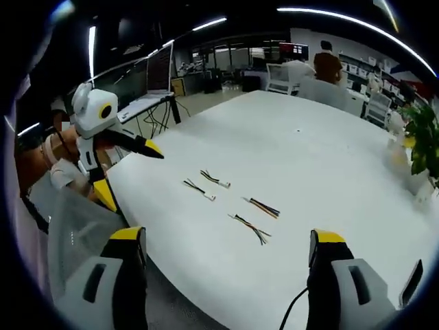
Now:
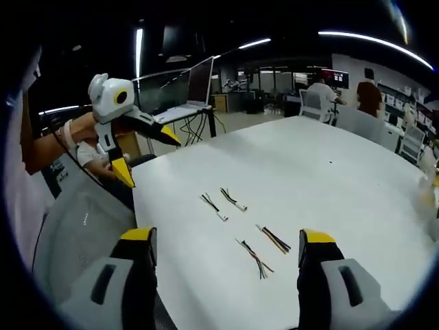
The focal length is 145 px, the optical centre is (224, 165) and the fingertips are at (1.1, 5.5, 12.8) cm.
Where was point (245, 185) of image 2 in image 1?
[223, 163]
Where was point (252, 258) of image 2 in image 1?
[249, 228]
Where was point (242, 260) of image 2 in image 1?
[238, 232]
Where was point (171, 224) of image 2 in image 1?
[162, 215]
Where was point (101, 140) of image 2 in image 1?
[83, 157]
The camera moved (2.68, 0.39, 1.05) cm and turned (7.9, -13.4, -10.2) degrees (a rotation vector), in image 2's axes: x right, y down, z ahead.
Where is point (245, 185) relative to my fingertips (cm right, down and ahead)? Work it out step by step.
Match in image 1: (223, 163)
Lens distortion: too large to triangulate
Depth by eye: about 36.6 cm
Right of the camera: about 5.6 cm
Down from the camera: about 5.1 cm
Offset = (right, down, depth) - fingertips = (5.6, 5.1, 36.6) - (1.1, 5.5, 12.8) = (4.5, -0.4, 23.8) cm
Between the fingers? no
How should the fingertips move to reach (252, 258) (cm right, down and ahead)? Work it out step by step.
Match in image 1: (249, 228)
Lens distortion: too large to triangulate
Depth by eye: about 19.8 cm
Right of the camera: about 4.7 cm
Down from the camera: about 15.3 cm
Offset = (right, down, depth) - fingertips = (4.7, 15.3, 19.8) - (1.1, 5.5, 12.8) = (3.6, 9.8, 7.0) cm
Between the fingers? no
